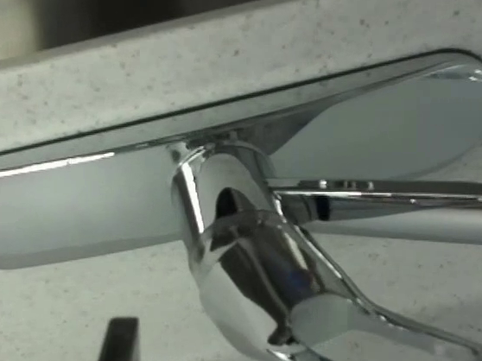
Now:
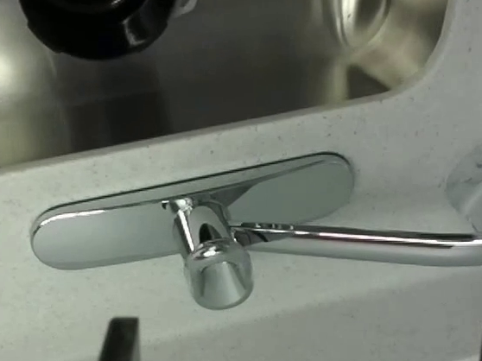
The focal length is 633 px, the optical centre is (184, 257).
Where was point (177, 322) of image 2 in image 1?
[197, 342]
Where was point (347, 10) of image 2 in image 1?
out of view
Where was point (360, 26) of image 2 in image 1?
out of view
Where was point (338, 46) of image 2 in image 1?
out of view
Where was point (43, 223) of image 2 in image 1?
out of view
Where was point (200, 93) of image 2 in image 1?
out of view
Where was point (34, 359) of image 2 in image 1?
out of view
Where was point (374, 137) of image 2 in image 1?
out of view
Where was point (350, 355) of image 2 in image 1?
out of view
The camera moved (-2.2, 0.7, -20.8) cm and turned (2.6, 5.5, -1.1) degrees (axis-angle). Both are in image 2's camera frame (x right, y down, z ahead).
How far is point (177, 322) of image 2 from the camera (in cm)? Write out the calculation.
Same point in image 1: (197, 342)
Lens distortion: small
Corrected for the turn = (197, 342) rotated by (-2.6, -5.5, 1.1) degrees = (134, 371)
Shift in y = 371 - 322 = 49 px
Pixels from centre = 371 - 257 = 114 px
Depth = (focal length · move down - pixels from centre · move ahead) / shift = (633 · 0.7 - 114 · (-20.8)) / 49 = (443.1 - (-2371.2)) / 49 = 2814.3 / 49 = 57.4 cm
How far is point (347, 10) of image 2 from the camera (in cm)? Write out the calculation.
Same point in image 1: out of view, so can't triangulate
Depth by eye ≈ 55.3 cm
